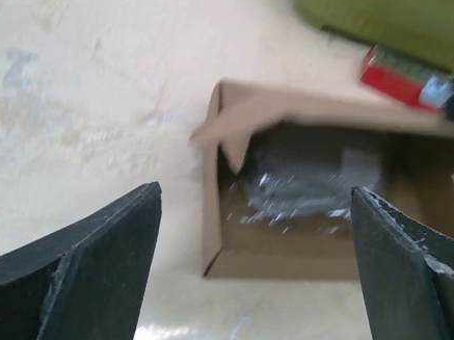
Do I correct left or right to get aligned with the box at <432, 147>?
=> Going by the photo, right.
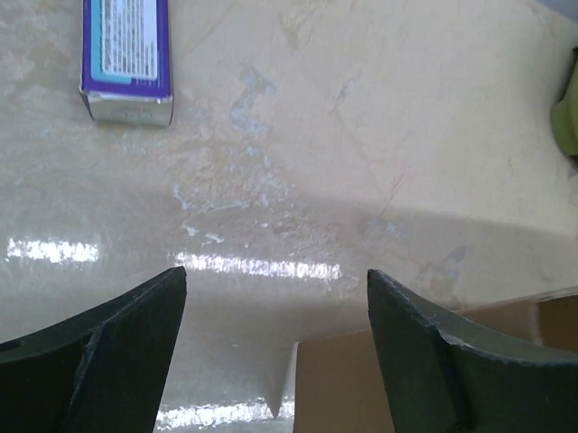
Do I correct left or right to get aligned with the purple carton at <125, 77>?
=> Going by the photo, left.
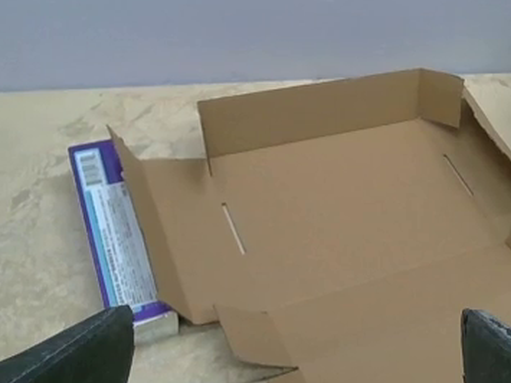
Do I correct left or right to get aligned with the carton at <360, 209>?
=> Going by the photo, right.
